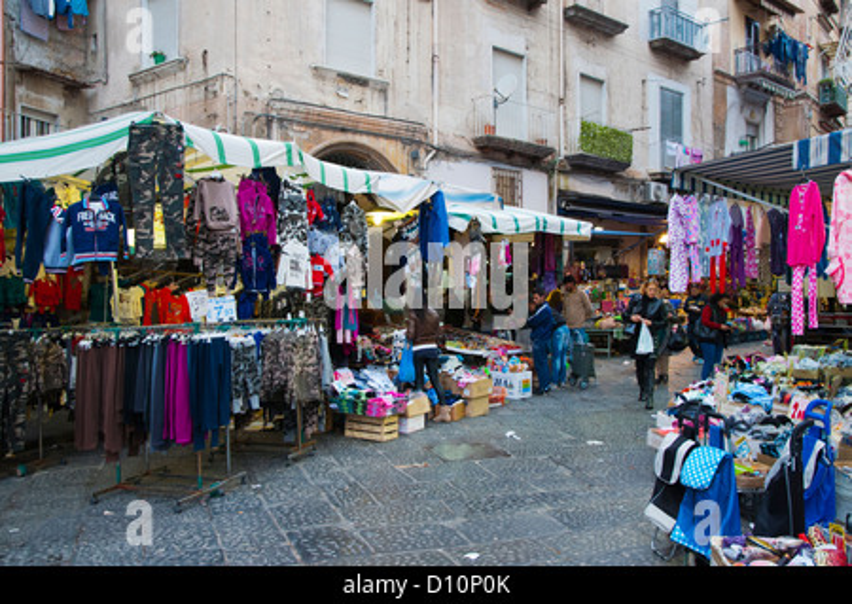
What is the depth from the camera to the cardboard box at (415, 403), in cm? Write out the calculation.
Opposite edges: (403, 411), (430, 411)
True size parallel to the image plane ≈ 33.0 cm
Size in the image = 430 − 403 = 27 px
Focal length ≈ 610 px
Depth = focal length × true size ÷ size in the image = 610 × 33.0 ÷ 27 = 745.6 cm
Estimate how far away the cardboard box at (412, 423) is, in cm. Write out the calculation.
Opposite edges: (399, 424), (425, 424)
True size parallel to the image plane ≈ 31.4 cm
Size in the image = 425 − 399 = 26 px
Depth = focal length × true size ÷ size in the image = 610 × 31.4 ÷ 26 = 736.7 cm
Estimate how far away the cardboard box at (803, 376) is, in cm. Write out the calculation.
Opposite edges: (790, 375), (821, 375)
True size parallel to the image plane ≈ 34.5 cm
Size in the image = 821 − 790 = 31 px
Depth = focal length × true size ÷ size in the image = 610 × 34.5 ÷ 31 = 678.9 cm
